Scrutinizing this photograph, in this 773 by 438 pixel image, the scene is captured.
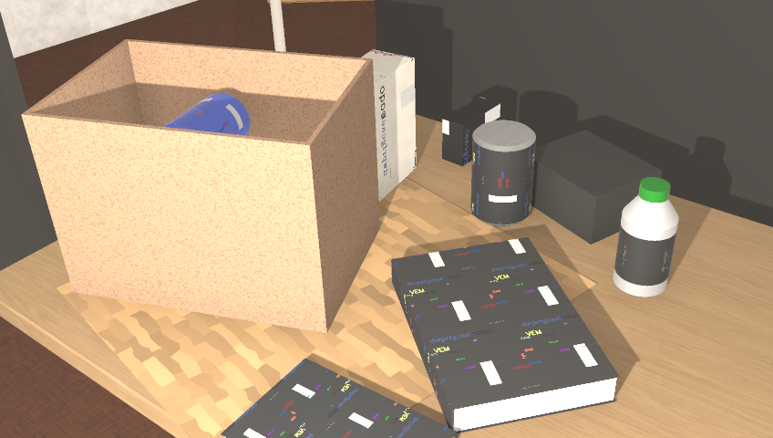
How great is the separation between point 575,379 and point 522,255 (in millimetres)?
193

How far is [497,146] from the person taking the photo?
98.7 centimetres

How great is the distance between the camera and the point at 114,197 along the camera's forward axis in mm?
869

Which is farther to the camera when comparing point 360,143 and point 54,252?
point 54,252

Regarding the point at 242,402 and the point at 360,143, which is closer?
the point at 242,402

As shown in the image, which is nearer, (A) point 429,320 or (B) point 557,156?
(A) point 429,320

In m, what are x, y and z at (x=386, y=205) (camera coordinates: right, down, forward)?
(0.001, -0.017, 1.093)

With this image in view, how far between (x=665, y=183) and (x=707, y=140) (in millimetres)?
318

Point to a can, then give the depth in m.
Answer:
(502, 172), 1.000 m

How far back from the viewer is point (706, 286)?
93.9 centimetres

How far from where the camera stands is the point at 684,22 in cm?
110.5

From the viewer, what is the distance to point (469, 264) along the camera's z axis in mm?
930

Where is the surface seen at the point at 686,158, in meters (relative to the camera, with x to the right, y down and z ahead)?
(0.414, -0.084, 1.190)

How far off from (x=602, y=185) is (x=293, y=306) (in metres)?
0.39

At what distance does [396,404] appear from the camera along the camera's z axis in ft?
2.58

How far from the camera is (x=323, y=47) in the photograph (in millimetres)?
3624

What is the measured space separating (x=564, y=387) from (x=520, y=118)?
2.117 ft

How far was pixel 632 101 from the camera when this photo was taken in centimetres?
120.3

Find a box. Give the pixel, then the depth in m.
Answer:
(587,183), 1.001 m
